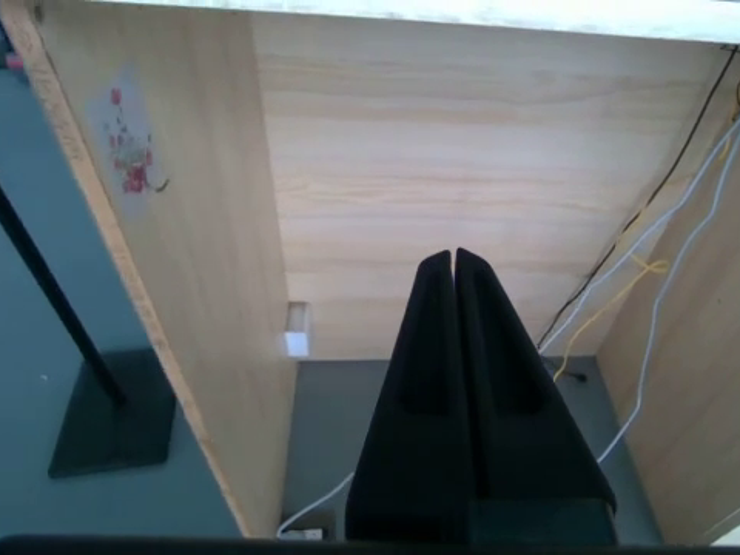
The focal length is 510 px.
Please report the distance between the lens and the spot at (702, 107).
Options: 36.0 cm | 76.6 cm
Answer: 76.6 cm
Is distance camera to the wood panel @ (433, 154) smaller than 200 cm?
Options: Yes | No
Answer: Yes
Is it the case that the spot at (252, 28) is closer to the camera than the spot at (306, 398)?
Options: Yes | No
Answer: Yes
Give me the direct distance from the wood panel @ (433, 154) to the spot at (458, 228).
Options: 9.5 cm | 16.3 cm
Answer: 16.3 cm
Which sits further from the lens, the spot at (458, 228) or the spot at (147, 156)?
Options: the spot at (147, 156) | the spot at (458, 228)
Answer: the spot at (458, 228)
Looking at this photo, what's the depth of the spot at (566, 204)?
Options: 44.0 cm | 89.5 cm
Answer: 89.5 cm
